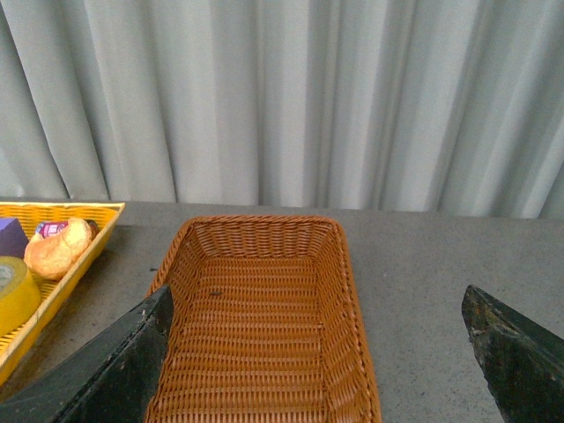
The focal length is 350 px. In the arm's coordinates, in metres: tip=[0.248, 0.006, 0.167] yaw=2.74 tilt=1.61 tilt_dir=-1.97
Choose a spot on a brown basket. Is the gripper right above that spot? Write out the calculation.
Brown basket: pixel (269, 347)
Where the gripper would land: below the picture
Offset right in the picture ≈ -0.029 m
Offset up in the picture ≈ 0.212 m
Picture right, in the arm's axes = (cos(yaw), sin(yaw)) = (cos(2.74), sin(2.74)) = (-0.920, 0.391)
Picture up, in the arm's axes = (-sin(yaw), cos(yaw)) = (-0.391, -0.920)
Move = offset right × picture right + offset up × picture up = -0.029 × (-0.920, 0.391) + 0.212 × (-0.391, -0.920) = (-0.056, -0.206) m
New position = tip + move = (0.248, 0.006) + (-0.056, -0.206) = (0.192, -0.200) m
Length of the move = √((-0.056)² + (-0.206)²) = 0.213 m
Lined up (within 0.02 m)? 0.213 ≥ 0.02, so no
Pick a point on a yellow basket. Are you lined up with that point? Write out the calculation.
Yellow basket: pixel (18, 341)
Where the gripper would land: below the picture
Offset right in the picture ≈ -0.286 m
Offset up in the picture ≈ 0.179 m
Picture right, in the arm's axes = (cos(yaw), sin(yaw)) = (cos(2.74), sin(2.74)) = (-0.920, 0.391)
Picture up, in the arm's axes = (-sin(yaw), cos(yaw)) = (-0.391, -0.920)
Move = offset right × picture right + offset up × picture up = -0.286 × (-0.920, 0.391) + 0.179 × (-0.391, -0.920) = (0.193, -0.277) m
New position = tip + move = (0.248, 0.006) + (0.193, -0.277) = (0.441, -0.271) m
Length of the move = √(0.193² + (-0.277)²) = 0.338 m
Lined up (within 0.02 m)? 0.338 ≥ 0.02, so no
